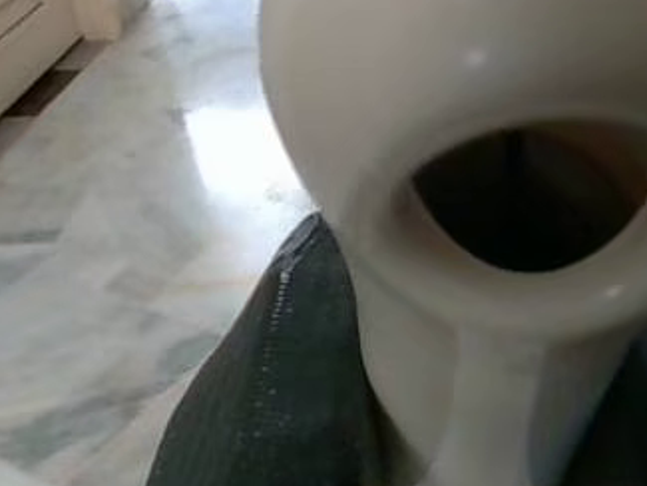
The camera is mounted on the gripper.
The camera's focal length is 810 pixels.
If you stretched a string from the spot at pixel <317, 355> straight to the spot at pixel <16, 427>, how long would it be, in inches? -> 46.3 in.
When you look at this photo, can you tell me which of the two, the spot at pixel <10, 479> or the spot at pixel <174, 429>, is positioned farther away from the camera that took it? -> The spot at pixel <10, 479>.
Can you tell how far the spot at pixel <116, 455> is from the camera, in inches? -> 42.6 in.
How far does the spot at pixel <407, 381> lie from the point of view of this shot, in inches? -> 2.5 in.
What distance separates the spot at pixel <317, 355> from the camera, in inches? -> 2.6 in.
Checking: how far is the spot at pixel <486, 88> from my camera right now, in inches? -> 2.0 in.
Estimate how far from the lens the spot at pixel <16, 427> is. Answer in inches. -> 45.0 in.
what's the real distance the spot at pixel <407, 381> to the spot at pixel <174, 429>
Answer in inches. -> 0.7 in.
